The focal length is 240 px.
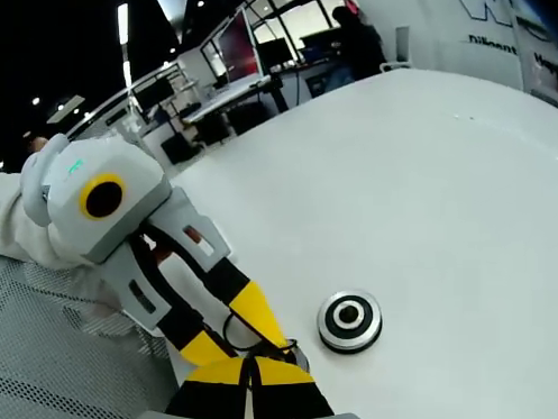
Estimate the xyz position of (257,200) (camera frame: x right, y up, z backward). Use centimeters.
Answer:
(-2.8, 1.2, -31.8)

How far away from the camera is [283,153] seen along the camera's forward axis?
41.9 cm

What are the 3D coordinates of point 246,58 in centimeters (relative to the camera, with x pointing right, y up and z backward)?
(-8.2, 46.4, -61.8)

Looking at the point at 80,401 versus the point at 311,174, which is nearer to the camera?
the point at 80,401

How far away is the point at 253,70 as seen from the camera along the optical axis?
618mm

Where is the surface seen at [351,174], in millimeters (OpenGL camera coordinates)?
(94, 46, -295)

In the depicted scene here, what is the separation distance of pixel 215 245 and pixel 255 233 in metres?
0.12

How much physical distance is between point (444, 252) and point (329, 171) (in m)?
0.19

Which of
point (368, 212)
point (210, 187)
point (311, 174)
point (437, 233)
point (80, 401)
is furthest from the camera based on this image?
point (210, 187)

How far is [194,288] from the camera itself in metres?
0.22

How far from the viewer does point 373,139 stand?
1.166ft

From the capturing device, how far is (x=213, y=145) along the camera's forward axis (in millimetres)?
3265

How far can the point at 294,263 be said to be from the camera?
0.694ft

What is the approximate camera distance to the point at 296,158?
38.1 cm

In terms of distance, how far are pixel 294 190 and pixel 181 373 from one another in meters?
0.24

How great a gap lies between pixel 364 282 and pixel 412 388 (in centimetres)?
9.1

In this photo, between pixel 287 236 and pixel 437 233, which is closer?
pixel 437 233

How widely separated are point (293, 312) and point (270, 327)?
49 mm

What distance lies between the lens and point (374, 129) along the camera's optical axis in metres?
0.38

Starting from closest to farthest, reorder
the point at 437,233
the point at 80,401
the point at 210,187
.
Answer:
1. the point at 80,401
2. the point at 437,233
3. the point at 210,187

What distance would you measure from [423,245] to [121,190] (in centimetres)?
22.6

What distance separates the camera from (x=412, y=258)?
0.17 meters

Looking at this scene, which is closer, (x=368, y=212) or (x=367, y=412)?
(x=367, y=412)
